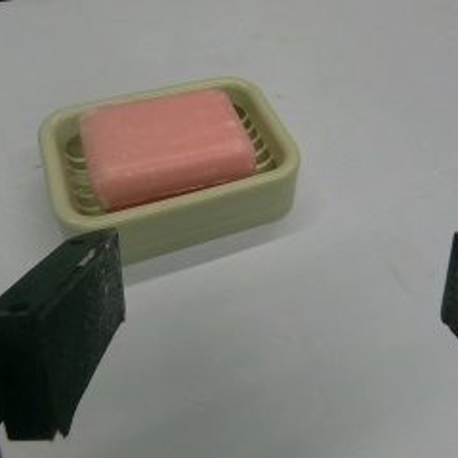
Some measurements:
How long is the pink soap bar at x=166, y=147 in reality? Reply in plain English.
I'd guess 2.9in.
Could you work out the distance between the pink soap bar at x=166, y=147 and the soap dish at x=163, y=226? Reply in plain English.
The distance is about 1.4in.
